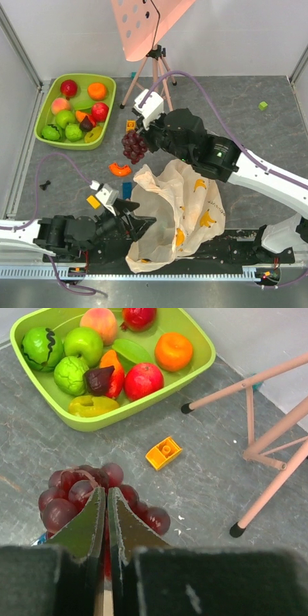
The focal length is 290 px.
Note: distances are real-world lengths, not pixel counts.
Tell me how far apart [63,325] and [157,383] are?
0.24m

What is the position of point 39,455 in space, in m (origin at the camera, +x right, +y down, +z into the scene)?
(-0.204, -0.012, 0.499)

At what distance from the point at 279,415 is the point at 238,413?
0.305 feet

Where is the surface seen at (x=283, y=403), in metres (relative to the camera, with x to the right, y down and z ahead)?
(0.274, -0.126, 0.673)

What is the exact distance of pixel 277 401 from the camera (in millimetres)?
680

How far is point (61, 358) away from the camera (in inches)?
21.64

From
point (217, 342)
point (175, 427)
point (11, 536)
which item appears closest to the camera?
point (11, 536)

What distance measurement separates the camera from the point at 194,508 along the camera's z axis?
0.53 meters

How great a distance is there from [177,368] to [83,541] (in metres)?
0.59

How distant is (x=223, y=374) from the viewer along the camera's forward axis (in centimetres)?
68.6

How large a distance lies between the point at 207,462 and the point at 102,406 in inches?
8.79

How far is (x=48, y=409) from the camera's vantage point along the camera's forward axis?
0.54m

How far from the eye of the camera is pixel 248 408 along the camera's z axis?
52.0 cm

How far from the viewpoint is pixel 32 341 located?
20.04 inches

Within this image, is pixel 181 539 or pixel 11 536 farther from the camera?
pixel 181 539

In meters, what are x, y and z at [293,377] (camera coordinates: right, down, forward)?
(0.274, -0.170, 0.627)

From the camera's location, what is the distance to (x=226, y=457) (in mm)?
593

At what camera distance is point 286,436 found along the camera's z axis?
0.65 m

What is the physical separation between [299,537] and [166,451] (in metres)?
0.28

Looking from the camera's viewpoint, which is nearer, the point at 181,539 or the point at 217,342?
the point at 181,539

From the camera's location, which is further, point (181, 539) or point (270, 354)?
point (270, 354)

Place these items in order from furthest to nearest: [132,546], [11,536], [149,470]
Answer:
[149,470] → [11,536] → [132,546]

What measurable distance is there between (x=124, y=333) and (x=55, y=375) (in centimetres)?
22.3
